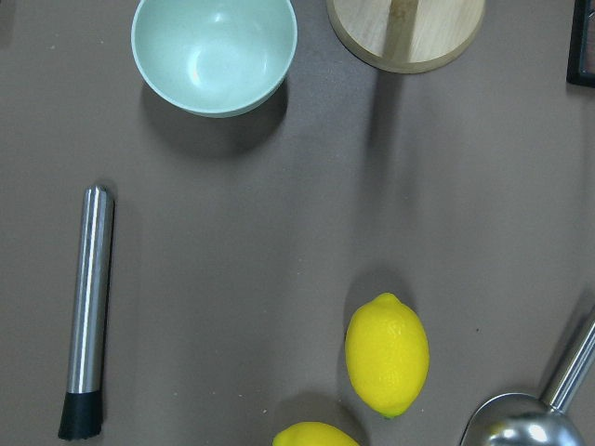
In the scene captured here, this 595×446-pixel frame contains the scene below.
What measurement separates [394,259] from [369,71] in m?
0.18

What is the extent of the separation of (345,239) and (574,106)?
0.25m

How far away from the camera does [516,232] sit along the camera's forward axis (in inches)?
15.07

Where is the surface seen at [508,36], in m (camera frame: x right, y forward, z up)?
(0.198, 0.406, 0.175)

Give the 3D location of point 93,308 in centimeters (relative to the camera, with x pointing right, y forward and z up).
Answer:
(-17.0, 35.5, -7.2)

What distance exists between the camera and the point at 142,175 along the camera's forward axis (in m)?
0.39

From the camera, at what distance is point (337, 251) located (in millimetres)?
381

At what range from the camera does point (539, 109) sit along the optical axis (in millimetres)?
397

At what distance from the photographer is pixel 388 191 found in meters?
0.39

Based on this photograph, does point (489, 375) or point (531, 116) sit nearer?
point (489, 375)

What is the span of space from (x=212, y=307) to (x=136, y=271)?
0.244 feet

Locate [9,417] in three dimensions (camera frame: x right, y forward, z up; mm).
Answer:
(-246, 363, -167)

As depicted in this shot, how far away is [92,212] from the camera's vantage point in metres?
0.36

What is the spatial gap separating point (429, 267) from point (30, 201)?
361mm

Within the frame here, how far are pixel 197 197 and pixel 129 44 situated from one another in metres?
0.16

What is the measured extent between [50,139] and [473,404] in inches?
17.40

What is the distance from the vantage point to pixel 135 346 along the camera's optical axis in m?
0.37

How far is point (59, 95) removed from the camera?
1.307ft

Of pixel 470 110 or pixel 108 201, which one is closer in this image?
pixel 108 201

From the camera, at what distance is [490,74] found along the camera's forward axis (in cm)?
40.1

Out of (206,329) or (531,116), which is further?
(531,116)
